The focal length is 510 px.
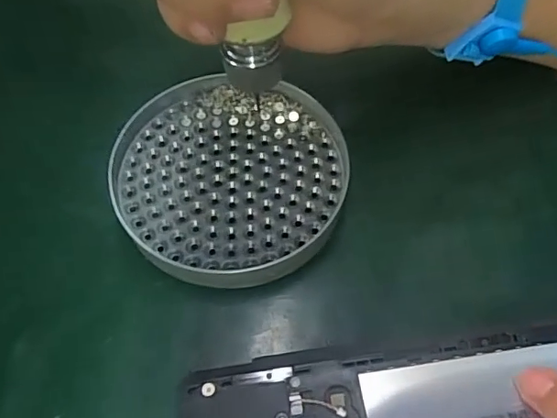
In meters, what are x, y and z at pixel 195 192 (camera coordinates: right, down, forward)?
(-0.041, -0.008, 0.255)

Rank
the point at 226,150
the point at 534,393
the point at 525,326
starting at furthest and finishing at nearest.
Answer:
the point at 226,150, the point at 525,326, the point at 534,393

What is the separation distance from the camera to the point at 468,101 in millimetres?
299

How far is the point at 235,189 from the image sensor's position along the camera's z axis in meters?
0.256

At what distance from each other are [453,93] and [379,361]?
17.5cm

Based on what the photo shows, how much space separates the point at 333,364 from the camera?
200mm

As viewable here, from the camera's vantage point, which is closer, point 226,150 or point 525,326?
point 525,326

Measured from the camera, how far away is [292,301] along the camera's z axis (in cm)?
23.9

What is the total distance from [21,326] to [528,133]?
11.11 inches

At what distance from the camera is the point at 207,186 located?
0.842 ft

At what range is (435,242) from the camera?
254 millimetres

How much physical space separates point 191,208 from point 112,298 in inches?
2.18

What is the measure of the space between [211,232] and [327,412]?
99 millimetres

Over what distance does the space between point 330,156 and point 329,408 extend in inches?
5.02

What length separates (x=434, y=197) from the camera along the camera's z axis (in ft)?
0.877

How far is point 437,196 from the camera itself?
0.879 ft

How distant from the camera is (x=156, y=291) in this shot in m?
0.242

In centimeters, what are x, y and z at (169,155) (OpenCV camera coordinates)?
(-5.6, -2.8, 26.6)

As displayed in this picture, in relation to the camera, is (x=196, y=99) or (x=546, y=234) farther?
(x=196, y=99)

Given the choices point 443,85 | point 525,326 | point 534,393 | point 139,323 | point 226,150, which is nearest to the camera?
point 534,393

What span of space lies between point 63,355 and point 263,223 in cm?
10.6

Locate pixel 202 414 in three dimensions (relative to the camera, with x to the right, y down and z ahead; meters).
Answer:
(-0.028, 0.076, 0.190)

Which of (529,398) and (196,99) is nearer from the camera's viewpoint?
(529,398)
